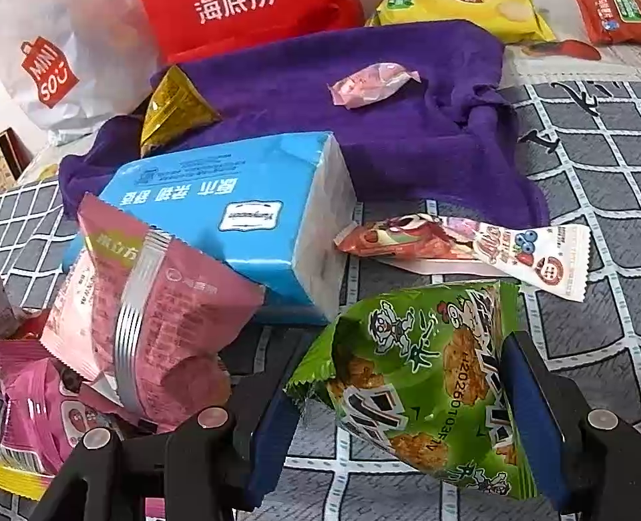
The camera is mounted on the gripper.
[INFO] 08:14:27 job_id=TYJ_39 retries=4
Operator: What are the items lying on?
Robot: A grey cloth with white grid lines
Operator: Tell me: the green cracker bag at (426, 381) or the surface at (187, 133), which is nearer the camera?
Robot: green cracker bag at (426, 381)
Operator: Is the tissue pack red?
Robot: No, it's blue.
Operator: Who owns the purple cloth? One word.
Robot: Unknown
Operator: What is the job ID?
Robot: The job ID is TYJ_39.
